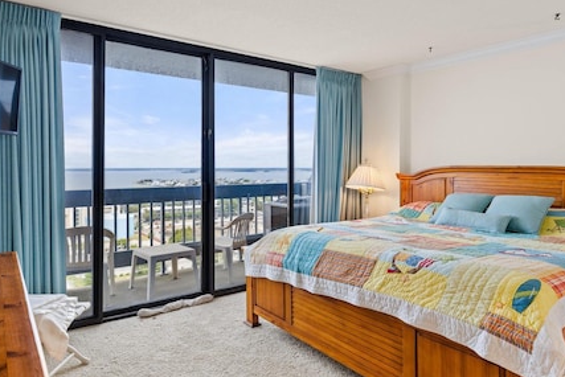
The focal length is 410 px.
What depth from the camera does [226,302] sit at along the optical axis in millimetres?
3799

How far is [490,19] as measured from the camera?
3174 mm

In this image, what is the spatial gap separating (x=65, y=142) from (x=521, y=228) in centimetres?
353

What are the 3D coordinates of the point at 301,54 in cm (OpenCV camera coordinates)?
(18, -136, 408)

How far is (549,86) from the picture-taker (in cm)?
363

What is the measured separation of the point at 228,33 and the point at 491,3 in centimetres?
197

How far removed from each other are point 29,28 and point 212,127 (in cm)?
167

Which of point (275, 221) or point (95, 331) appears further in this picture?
point (275, 221)

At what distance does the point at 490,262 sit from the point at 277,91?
2943 millimetres

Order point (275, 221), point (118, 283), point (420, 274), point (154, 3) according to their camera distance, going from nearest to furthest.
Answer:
point (420, 274)
point (154, 3)
point (118, 283)
point (275, 221)

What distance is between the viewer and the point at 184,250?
388 centimetres

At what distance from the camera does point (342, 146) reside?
190 inches

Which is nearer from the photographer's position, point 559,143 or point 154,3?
point 154,3

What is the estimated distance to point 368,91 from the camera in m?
4.97

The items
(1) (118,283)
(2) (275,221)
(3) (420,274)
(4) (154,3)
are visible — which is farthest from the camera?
(2) (275,221)

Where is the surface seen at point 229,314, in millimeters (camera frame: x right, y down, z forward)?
(-460, 1068, 3483)

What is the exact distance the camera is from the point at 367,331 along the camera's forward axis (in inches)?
92.8

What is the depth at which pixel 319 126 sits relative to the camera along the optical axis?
15.0ft

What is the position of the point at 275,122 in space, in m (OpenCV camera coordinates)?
(-0.08, -0.73, 4.42)

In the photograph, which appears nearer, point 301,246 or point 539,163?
point 301,246

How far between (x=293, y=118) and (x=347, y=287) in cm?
251

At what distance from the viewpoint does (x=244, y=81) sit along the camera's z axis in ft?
13.6

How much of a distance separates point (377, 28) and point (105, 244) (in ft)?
9.56
